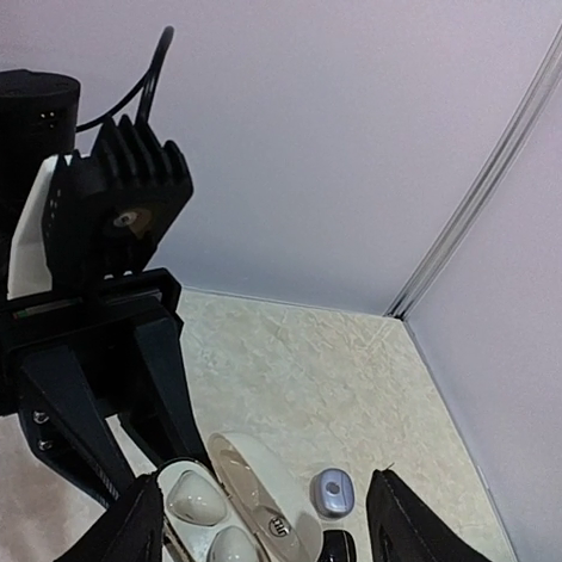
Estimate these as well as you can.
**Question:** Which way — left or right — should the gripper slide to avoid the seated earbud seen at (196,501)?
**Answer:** right

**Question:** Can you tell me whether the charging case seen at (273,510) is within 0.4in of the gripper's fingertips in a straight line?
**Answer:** No

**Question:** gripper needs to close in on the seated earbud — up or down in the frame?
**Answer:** down

